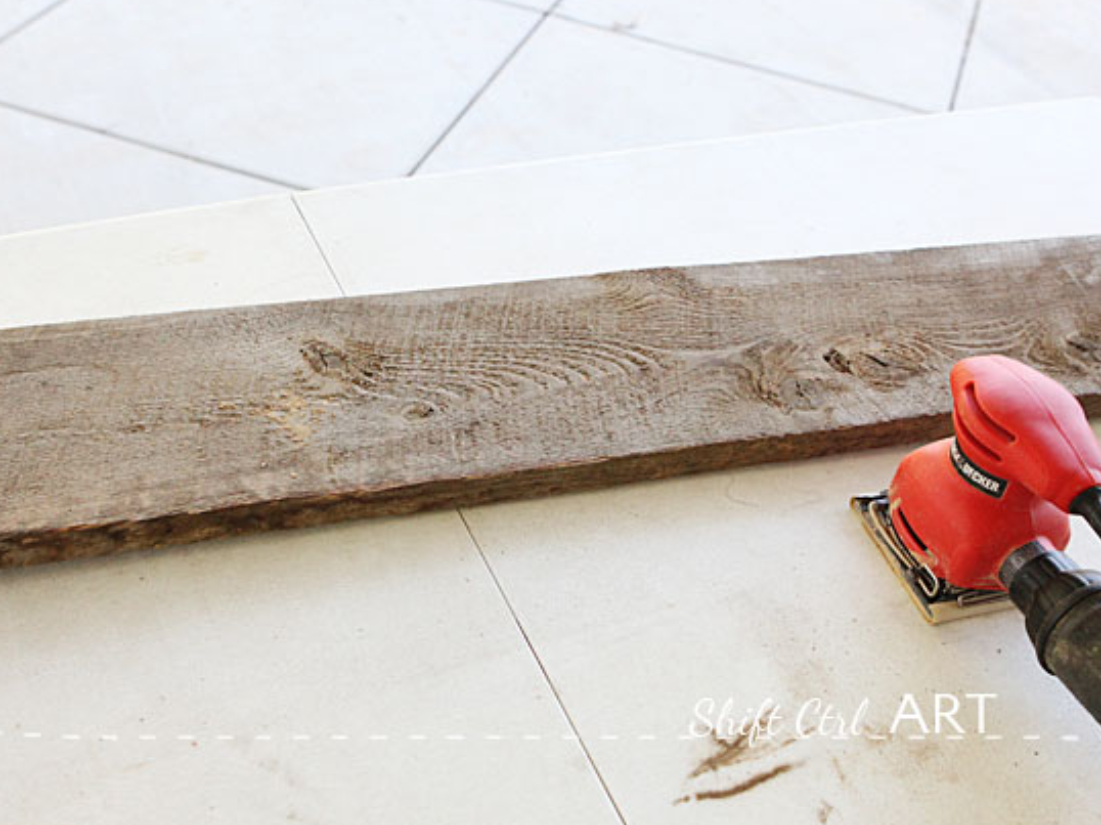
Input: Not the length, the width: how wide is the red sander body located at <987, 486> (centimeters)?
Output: 8.5 cm
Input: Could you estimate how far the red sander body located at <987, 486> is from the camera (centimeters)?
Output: 83.1 cm
